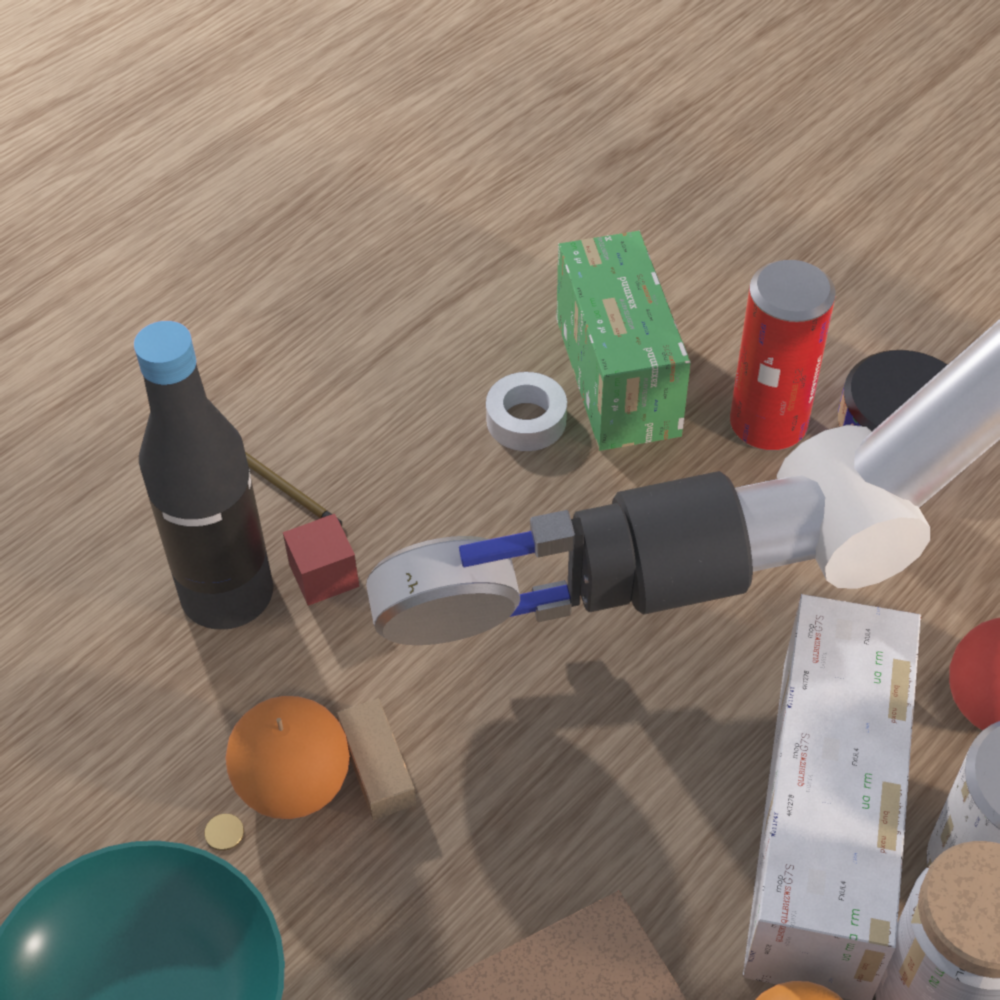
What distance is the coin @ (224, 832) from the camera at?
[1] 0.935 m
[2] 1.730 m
[1] 0.935 m
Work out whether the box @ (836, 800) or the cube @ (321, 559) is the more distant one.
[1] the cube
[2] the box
[1] the cube
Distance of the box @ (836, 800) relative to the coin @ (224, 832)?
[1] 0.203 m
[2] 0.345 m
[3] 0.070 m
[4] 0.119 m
[2] 0.345 m
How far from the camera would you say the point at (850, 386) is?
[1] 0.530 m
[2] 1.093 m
[2] 1.093 m
